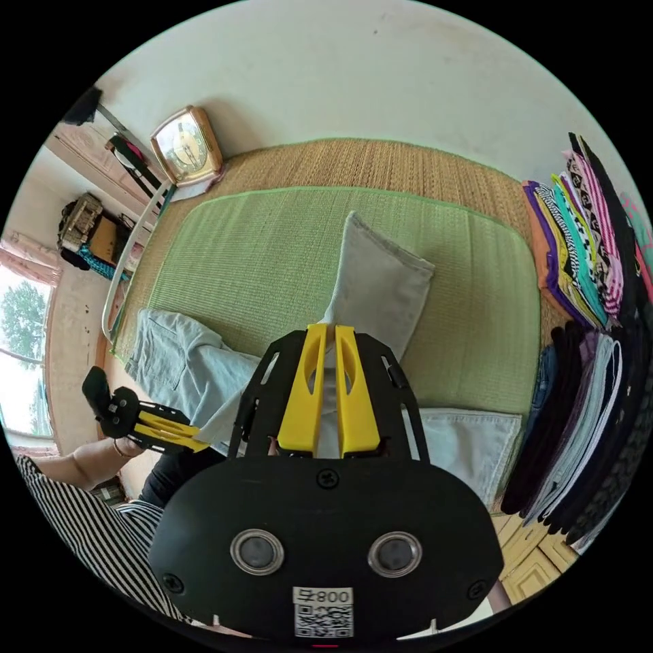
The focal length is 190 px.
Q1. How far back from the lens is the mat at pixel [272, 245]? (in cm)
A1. 38.8 centimeters.

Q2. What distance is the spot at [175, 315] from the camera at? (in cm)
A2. 40.2 centimeters.

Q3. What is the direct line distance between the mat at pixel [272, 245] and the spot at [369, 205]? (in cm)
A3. 23.0 centimeters.

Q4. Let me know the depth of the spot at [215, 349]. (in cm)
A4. 35.9 centimeters.

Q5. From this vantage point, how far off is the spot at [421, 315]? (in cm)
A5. 30.2 centimeters.

